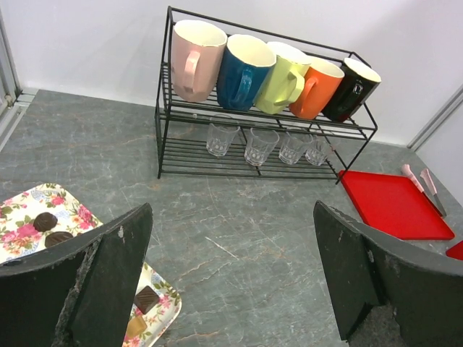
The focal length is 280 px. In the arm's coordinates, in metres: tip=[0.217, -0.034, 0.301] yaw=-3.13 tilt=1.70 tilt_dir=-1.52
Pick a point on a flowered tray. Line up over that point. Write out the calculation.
Flowered tray: at (19, 238)
Spot straight below the gripper: below the image
Error right in the image ≈ -0.228 m
Error up in the image ≈ 0.128 m
Image right, in the arm's axes = (cos(yaw), sin(yaw)) = (cos(-3.13), sin(-3.13)) = (-1.000, -0.012)
Image up, in the arm's axes = (-sin(yaw), cos(yaw)) = (0.012, -1.000)
Move = error right × image right + error up × image up = -0.228 × (-1.000, -0.012) + 0.128 × (0.012, -1.000) = (0.230, -0.125) m
Target = tip + move = (0.217, -0.034) + (0.230, -0.125) = (0.447, -0.159) m
Length of the move = √(0.230² + (-0.125)²) = 0.262 m
Lined up already (within 0.02 m)? 0.262 ≥ 0.02, so no
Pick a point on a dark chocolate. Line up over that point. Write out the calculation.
Dark chocolate: at (58, 235)
Spot straight below the gripper: below the image
Error right in the image ≈ -0.183 m
Error up in the image ≈ 0.142 m
Image right, in the arm's axes = (cos(yaw), sin(yaw)) = (cos(-3.13), sin(-3.13)) = (-1.000, -0.012)
Image up, in the arm's axes = (-sin(yaw), cos(yaw)) = (0.012, -1.000)
Move = error right × image right + error up × image up = -0.183 × (-1.000, -0.012) + 0.142 × (0.012, -1.000) = (0.185, -0.140) m
Target = tip + move = (0.217, -0.034) + (0.185, -0.140) = (0.402, -0.174) m
Length of the move = √(0.185² + (-0.140)²) = 0.232 m
Lined up already (within 0.02 m)? 0.232 ≥ 0.02, so no
